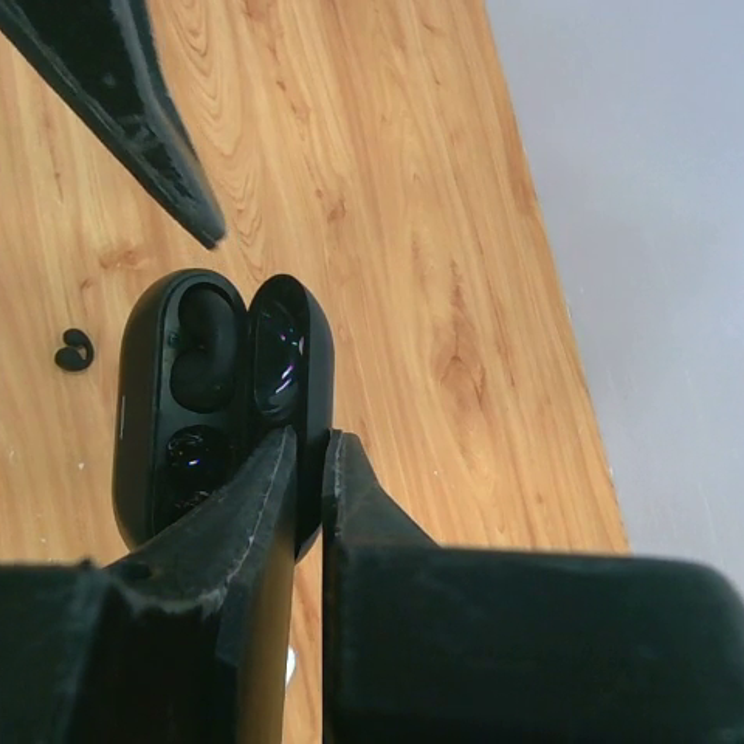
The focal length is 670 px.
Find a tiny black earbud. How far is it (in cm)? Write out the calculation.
Pixel: (202, 383)
Opposite edges: (198, 411), (214, 291)
Span in the image = sqrt((214 - 198)^2 + (411 - 291)^2) = 121 px
Physical span ≈ 2.6 cm
Distance from the camera = focal length * physical span / span in the image = 670 * 2.6 / 121 = 14.4 cm
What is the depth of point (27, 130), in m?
0.435
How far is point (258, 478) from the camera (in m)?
0.112
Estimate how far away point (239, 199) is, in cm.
50.2
